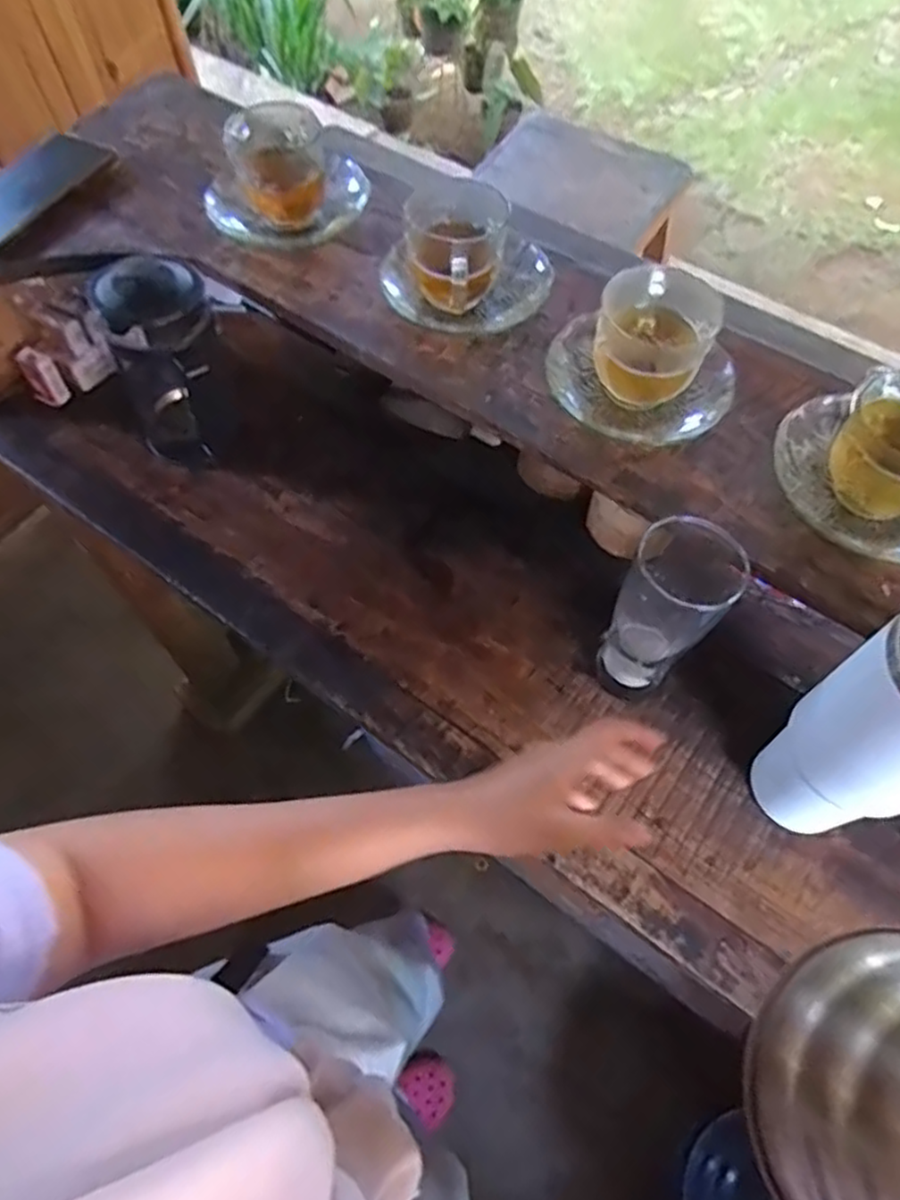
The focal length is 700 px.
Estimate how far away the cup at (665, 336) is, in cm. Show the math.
Endpoints: (648, 263), (648, 410)
Real span ≈ 10.5 cm
Span in pixels = 410 − 263 = 147 px
Distance from the camera = focal length × real span ÷ span in pixels = 700 × 10.5 ÷ 147 = 50.0 cm
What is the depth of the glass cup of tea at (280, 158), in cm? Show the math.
Endpoints: (280, 100), (281, 231)
Real span ≈ 11.2 cm
Span in pixels = √((281 − 280)² + (231 − 100)²) = 131 px
Distance from the camera = focal length × real span ÷ span in pixels = 700 × 11.2 ÷ 131 = 59.8 cm
